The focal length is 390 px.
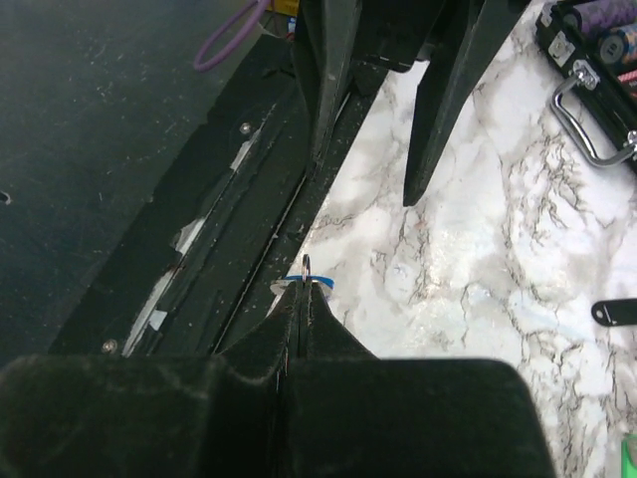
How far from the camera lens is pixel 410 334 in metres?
0.32

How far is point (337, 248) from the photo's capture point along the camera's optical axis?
0.35 metres

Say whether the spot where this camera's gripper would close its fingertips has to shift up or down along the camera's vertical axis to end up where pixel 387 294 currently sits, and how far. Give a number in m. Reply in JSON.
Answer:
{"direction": "down", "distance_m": 0.026}

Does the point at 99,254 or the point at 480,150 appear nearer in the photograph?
the point at 99,254

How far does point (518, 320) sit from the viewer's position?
1.067 feet

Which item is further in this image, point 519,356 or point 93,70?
point 93,70

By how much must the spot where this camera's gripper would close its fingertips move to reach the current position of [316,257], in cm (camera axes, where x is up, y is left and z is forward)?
(0.5, -0.1, 20.1)

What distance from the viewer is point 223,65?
44.1 centimetres

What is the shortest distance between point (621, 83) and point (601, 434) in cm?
31.8

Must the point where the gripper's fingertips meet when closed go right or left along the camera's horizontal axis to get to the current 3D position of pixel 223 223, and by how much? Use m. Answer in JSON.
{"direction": "left", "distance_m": 0.085}

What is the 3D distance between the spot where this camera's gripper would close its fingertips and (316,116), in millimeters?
69

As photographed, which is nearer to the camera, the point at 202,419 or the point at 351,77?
the point at 202,419

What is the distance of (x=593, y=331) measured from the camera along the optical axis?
0.32 metres

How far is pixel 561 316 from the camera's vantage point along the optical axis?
1.069 feet

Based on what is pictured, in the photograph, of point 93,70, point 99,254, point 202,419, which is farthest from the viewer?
point 93,70

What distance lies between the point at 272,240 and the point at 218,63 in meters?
0.23

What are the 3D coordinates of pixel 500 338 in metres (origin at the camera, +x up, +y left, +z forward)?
(-0.080, -0.147, 0.320)

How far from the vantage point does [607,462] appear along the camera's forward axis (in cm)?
28.3

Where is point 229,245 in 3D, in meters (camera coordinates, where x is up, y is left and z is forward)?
(-0.004, 0.083, 0.356)

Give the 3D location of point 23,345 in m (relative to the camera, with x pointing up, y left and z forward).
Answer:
(-0.085, 0.245, 0.318)

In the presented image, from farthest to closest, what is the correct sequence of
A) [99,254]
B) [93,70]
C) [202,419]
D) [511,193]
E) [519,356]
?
[93,70]
[511,193]
[99,254]
[519,356]
[202,419]

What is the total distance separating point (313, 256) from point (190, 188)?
13.7 centimetres

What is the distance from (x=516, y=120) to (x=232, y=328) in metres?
0.35

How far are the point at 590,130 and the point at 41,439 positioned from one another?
49.7cm

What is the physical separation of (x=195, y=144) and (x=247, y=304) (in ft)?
0.58

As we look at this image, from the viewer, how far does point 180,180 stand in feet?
1.25

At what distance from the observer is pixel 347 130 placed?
0.41 m
